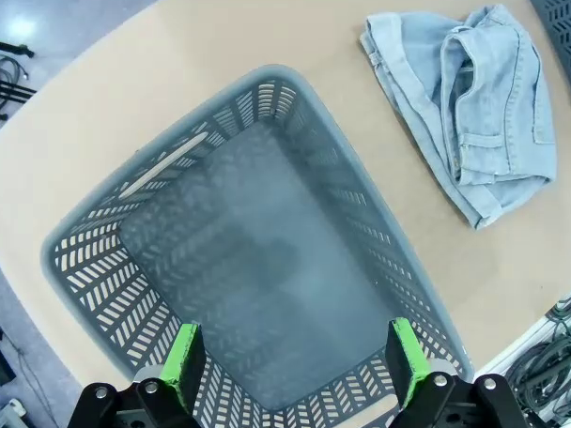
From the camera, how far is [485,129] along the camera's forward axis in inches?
11.73

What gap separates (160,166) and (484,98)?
309 mm

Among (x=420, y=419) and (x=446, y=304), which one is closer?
(x=420, y=419)

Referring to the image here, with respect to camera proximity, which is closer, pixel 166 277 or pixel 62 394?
pixel 166 277

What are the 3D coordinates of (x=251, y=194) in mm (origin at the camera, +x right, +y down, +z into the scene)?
(-33, -19, 326)

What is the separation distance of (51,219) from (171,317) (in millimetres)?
176

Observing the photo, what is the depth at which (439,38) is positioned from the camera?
29.1cm

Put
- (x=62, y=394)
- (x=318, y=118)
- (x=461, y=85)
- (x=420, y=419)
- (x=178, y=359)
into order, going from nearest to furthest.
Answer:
(x=420, y=419) < (x=178, y=359) < (x=318, y=118) < (x=461, y=85) < (x=62, y=394)

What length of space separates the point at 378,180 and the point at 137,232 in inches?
9.88

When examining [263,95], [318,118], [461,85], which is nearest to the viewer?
[318,118]

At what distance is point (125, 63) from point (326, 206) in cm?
25.6

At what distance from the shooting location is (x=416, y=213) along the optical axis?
0.345 m

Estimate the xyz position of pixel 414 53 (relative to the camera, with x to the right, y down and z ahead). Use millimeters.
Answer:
(126, -159, 291)

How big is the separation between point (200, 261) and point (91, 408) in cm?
25.7

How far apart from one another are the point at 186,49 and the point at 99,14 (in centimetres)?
118.0

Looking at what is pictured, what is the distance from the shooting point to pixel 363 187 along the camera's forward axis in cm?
20.7

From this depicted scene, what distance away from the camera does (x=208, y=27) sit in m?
0.303

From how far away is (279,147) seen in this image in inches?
12.66

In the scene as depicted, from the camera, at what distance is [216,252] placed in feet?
1.086

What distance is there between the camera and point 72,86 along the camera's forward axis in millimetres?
298

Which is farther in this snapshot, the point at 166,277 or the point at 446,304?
the point at 446,304

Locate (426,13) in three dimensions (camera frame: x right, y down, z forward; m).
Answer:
(0.144, -0.207, 0.285)

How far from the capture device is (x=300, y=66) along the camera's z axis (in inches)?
12.42
